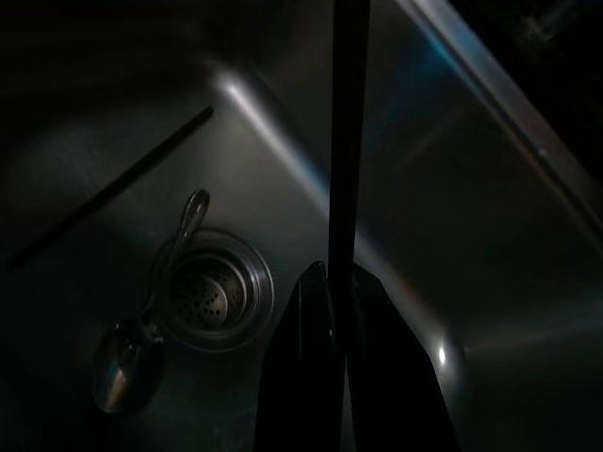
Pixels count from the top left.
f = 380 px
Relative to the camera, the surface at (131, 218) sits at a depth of 301 millimetres.
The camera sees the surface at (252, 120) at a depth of 418 millimetres.
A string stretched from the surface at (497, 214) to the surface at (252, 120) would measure 263 millimetres.
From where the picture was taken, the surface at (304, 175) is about 418 millimetres away.
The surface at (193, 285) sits 316 millimetres from the camera.
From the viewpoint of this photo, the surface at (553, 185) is 295 millimetres away.
